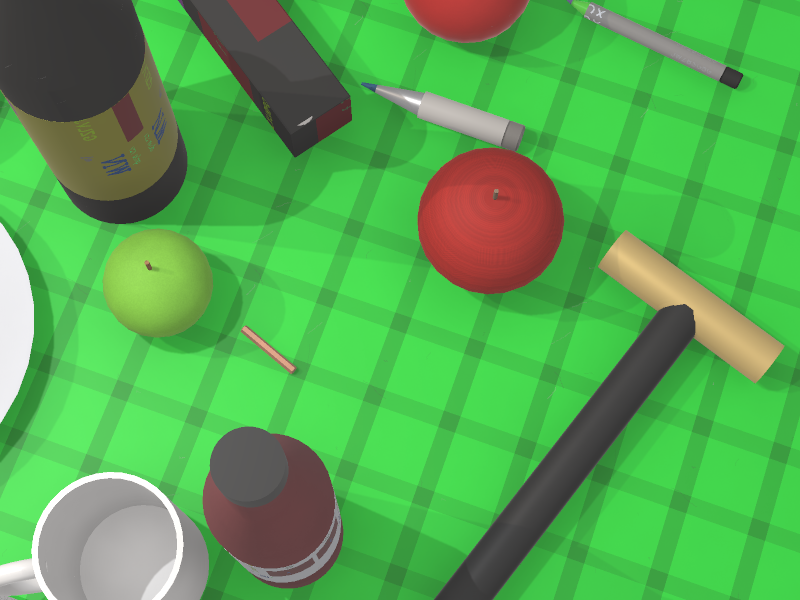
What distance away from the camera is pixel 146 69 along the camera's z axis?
70.3cm

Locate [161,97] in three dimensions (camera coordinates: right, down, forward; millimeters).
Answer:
(-126, -107, 747)

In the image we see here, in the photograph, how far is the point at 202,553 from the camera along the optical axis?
2.465 ft

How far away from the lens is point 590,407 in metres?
0.779

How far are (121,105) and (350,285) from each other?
188 mm

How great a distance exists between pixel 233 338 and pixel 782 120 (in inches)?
13.93

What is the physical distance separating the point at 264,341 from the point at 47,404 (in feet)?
0.419

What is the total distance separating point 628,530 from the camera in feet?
2.564

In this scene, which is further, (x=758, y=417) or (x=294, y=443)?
(x=758, y=417)

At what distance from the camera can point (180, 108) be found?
0.851 meters

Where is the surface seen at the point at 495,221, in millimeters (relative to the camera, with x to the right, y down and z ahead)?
(51, -42, 753)

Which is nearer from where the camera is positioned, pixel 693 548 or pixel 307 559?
pixel 307 559

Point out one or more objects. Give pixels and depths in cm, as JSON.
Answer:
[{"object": "hammer", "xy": [613, 405], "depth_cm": 77.5}, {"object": "pen", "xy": [658, 43], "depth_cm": 85.4}]

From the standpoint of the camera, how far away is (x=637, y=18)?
869 mm

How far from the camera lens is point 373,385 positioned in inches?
31.65

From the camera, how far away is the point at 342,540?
30.52 inches

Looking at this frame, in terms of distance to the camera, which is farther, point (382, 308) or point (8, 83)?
point (382, 308)

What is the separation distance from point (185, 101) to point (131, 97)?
156 millimetres
